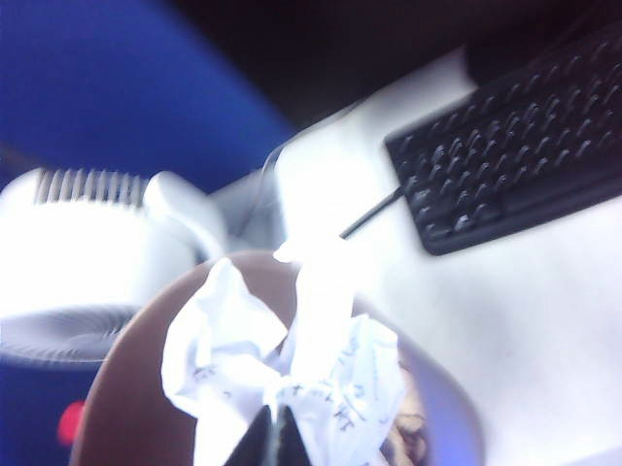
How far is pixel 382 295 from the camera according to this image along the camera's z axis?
1.524 ft

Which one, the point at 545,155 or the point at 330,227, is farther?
the point at 330,227

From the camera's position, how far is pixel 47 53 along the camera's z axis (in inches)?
15.85

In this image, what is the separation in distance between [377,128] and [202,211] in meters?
0.229

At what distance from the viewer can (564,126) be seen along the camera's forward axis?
40.6 cm

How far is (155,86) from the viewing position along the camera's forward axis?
459 millimetres

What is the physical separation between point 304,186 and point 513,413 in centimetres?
33.4

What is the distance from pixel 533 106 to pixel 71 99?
459mm

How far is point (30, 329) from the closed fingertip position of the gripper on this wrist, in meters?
0.341

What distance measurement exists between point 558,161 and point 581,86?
2.94 inches

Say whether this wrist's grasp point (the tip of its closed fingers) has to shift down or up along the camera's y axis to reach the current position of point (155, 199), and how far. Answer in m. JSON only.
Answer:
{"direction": "up", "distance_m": 0.071}

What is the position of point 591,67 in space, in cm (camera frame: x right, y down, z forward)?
(25.1, -15.4, 40.8)

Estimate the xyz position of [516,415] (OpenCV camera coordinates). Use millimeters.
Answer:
(167, 153, 375)

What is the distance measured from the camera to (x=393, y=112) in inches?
20.84

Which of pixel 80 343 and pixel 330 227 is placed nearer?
pixel 80 343

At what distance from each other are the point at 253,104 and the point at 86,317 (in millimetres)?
292

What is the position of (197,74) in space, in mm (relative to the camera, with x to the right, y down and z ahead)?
(-125, -164, 454)

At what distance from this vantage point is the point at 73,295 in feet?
1.106

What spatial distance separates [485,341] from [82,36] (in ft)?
1.487

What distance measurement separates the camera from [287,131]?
1.869 feet

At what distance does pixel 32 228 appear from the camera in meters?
0.364

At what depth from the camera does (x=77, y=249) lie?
0.359 metres

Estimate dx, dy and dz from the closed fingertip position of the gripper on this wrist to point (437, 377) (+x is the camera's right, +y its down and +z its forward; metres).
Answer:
(0.120, 0.095, 0.317)

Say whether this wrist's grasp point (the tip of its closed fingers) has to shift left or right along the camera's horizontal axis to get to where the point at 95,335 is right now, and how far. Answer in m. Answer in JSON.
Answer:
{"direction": "left", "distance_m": 0.185}

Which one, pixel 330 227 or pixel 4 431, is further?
pixel 330 227
